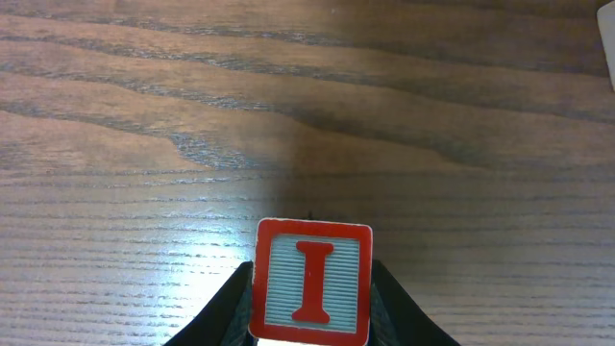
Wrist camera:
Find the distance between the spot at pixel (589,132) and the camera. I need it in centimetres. 10.4
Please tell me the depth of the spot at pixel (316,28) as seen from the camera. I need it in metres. 0.107
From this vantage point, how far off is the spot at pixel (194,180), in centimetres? 11.2
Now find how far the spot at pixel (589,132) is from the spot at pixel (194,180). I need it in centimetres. 13.7
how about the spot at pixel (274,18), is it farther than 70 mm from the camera Yes
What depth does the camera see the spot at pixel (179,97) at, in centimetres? 11.1
